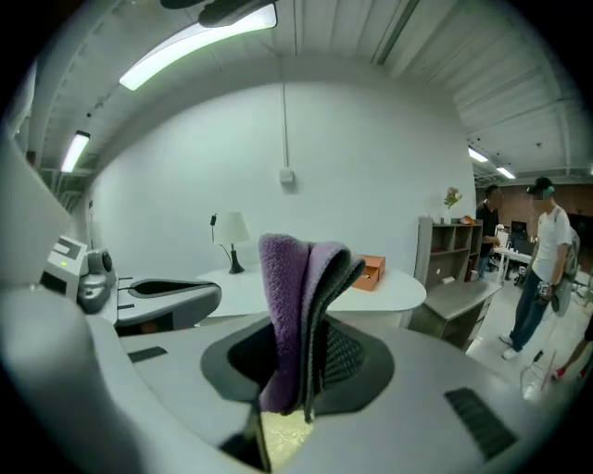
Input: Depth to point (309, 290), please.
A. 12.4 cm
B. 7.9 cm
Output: B
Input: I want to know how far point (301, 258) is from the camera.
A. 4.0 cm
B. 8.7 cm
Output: B
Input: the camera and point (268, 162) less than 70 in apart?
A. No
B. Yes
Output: B
